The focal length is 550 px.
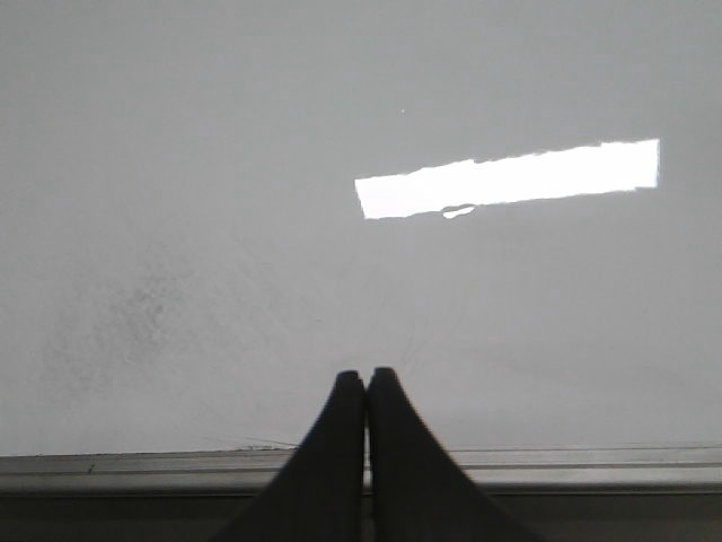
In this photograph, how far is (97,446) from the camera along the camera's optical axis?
1.057ft

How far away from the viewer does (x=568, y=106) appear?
0.327 meters

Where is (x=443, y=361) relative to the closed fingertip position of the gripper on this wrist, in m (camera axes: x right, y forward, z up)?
(0.041, 0.176, -0.023)

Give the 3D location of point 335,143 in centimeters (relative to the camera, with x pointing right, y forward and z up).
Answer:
(-1.9, 35.6, 7.4)

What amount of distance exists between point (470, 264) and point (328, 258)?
8.4cm

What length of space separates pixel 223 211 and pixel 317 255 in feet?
0.243

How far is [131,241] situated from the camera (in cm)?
36.8

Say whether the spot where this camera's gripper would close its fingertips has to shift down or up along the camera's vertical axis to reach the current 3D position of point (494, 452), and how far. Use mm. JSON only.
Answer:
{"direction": "down", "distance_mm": 63}

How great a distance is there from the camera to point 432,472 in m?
0.075

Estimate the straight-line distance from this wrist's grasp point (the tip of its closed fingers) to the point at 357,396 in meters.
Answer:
0.021

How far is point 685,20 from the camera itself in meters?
0.327

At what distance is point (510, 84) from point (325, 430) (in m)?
0.302

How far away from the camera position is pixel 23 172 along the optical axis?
41.1 centimetres

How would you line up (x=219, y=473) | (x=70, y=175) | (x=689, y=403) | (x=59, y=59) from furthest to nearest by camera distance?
(x=59, y=59), (x=70, y=175), (x=219, y=473), (x=689, y=403)

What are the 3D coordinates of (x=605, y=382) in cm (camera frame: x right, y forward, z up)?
(11.7, 27.1, -6.0)

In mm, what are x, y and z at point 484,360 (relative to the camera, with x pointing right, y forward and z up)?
(62, 288, -53)

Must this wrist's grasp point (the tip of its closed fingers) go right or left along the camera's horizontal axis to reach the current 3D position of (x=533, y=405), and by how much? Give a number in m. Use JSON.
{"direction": "right", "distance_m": 0.083}

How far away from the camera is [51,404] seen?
339mm

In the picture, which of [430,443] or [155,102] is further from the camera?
[155,102]

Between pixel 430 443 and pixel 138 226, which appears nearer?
pixel 430 443

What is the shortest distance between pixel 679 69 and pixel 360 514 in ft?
1.112

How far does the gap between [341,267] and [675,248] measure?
178 millimetres

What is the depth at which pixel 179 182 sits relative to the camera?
0.375 m

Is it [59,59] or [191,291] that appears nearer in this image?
[191,291]

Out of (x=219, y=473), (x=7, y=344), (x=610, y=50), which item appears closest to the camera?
(x=219, y=473)

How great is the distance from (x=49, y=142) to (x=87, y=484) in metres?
0.250

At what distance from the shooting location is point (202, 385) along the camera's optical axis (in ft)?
1.051
